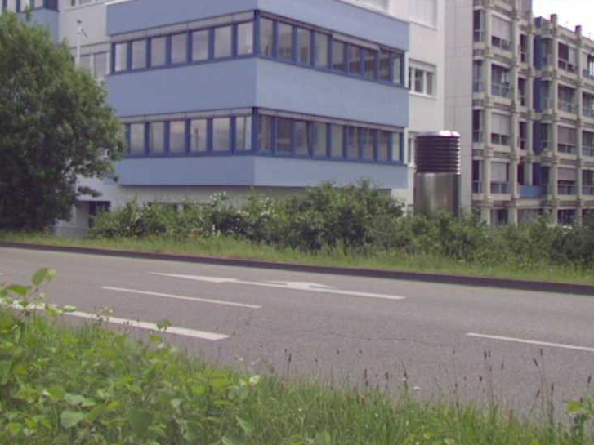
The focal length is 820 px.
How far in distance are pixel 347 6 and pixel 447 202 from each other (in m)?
14.5

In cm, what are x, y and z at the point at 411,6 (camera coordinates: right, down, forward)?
(587, -1085, 4189)

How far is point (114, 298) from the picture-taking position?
10.8 m

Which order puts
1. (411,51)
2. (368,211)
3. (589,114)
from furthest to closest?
(589,114), (411,51), (368,211)

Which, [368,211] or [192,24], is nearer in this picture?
[368,211]

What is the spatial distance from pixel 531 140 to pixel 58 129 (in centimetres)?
5344

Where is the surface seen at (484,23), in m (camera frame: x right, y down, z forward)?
(13.50, -13.96, 58.65)

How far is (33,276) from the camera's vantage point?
13376 millimetres

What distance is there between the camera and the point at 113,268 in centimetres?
1463

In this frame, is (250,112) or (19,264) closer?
(19,264)

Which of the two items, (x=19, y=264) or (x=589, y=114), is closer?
(x=19, y=264)

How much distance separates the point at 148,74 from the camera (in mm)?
34238

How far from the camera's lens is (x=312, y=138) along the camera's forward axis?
1331 inches

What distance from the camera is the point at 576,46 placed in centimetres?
7373

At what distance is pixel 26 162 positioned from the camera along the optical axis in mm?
20156

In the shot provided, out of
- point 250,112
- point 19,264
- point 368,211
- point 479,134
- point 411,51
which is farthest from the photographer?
point 479,134

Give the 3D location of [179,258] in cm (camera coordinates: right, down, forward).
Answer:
(-227, 66, 1564)

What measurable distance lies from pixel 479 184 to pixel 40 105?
141 feet

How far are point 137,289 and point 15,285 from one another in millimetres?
2082

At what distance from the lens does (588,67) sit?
257 ft

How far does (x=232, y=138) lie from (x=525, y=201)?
1604 inches

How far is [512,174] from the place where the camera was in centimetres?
6278

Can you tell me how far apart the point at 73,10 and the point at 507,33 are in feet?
117
